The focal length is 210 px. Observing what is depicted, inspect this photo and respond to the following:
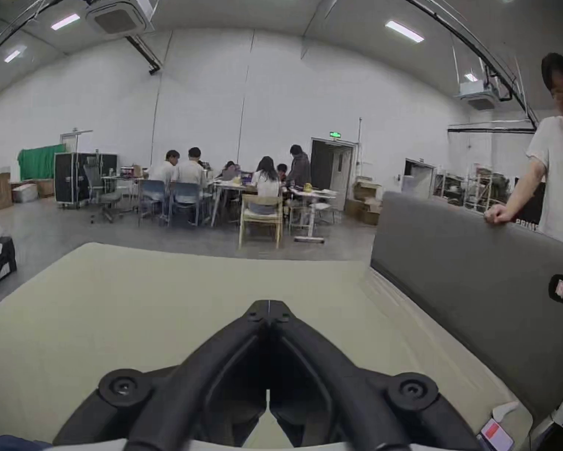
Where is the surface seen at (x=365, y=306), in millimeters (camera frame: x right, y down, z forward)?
(393, 380, 895)

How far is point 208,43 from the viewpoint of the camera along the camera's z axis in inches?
173.88

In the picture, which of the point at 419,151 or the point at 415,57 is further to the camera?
the point at 419,151

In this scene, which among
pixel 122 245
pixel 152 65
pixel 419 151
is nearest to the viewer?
pixel 122 245

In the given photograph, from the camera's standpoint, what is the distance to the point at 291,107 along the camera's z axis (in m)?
5.42

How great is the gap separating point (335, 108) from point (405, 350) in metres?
6.54

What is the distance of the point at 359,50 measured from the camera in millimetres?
5006

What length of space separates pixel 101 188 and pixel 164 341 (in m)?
3.54

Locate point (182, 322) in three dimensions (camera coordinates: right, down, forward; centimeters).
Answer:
(-35.4, 36.0, 66.3)

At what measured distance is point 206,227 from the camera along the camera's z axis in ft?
11.40

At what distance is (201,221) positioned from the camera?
3.52 meters

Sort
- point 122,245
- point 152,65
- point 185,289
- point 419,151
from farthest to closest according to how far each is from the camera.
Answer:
1. point 419,151
2. point 152,65
3. point 122,245
4. point 185,289

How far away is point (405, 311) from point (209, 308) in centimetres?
88.3

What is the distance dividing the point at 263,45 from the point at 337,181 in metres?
5.07

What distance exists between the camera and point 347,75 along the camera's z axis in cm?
537.9

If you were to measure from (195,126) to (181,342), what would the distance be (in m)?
5.91

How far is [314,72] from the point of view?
17.100 ft

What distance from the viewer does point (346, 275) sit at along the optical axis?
1199 millimetres

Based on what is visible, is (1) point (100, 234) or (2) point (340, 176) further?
(2) point (340, 176)

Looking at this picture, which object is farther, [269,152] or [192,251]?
[269,152]

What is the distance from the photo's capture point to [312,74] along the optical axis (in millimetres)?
5218

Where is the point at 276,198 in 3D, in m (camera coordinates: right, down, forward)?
(-0.062, -0.353, 2.757)

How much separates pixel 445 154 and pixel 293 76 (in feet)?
22.68
